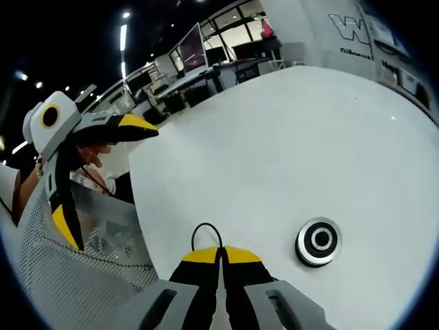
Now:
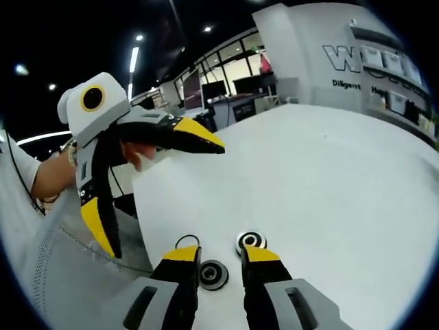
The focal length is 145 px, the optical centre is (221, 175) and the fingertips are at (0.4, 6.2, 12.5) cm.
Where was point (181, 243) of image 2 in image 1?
[197, 238]
